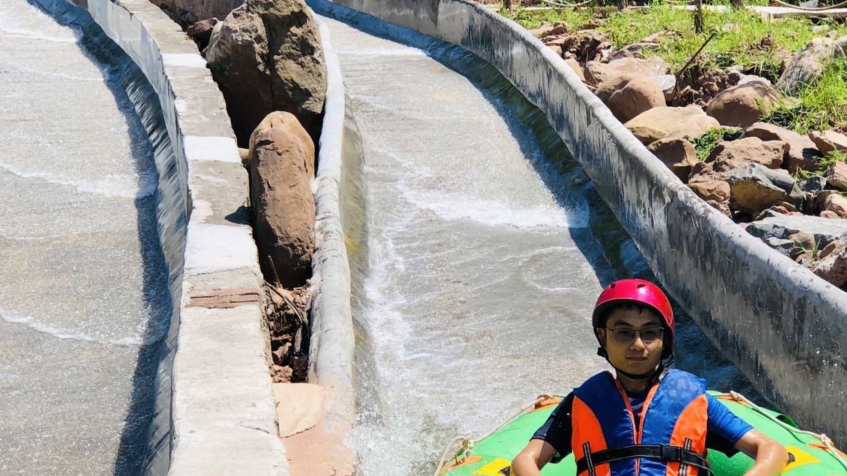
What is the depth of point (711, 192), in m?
8.52
